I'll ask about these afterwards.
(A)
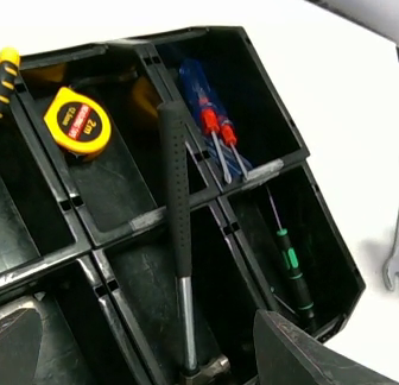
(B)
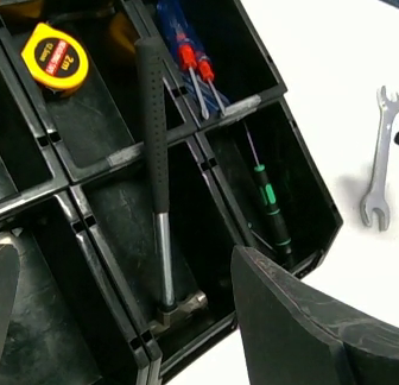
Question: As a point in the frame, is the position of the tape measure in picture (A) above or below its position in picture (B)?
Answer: below

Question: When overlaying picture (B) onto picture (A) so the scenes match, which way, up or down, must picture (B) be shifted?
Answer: down

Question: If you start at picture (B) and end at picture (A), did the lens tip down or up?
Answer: up

